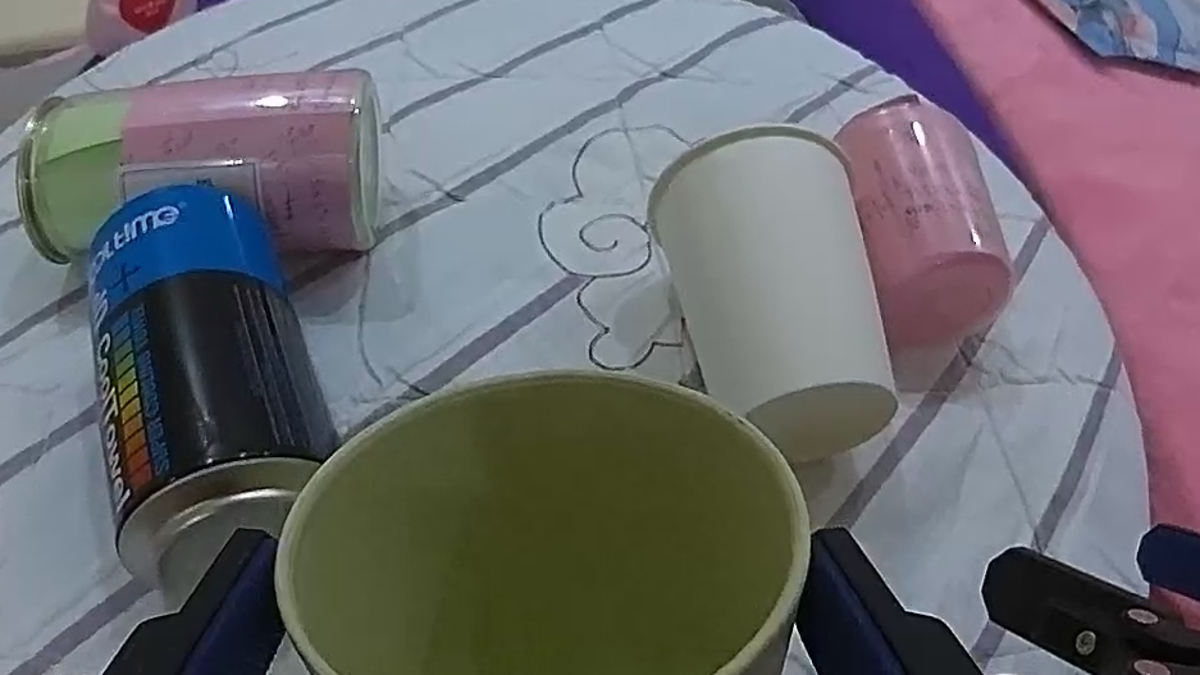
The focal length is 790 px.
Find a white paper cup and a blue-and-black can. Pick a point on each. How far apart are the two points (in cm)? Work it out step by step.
White paper cup: at (756, 223), depth: about 21.7 cm
Blue-and-black can: at (215, 425), depth: about 16.8 cm
Difference across the image: about 14.5 cm
Depth difference = 21.7 - 16.8 = 4.9 cm
Distance = sqrt(difference across the image^2 + depth difference^2) = sqrt(14.5^2 + 4.9^2) = 15.3 cm
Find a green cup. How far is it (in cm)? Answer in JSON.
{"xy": [535, 587], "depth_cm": 13.8}
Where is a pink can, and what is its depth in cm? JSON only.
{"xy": [920, 188], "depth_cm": 23.7}
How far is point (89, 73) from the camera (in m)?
0.38
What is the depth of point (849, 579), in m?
0.09
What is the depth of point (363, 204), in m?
0.26
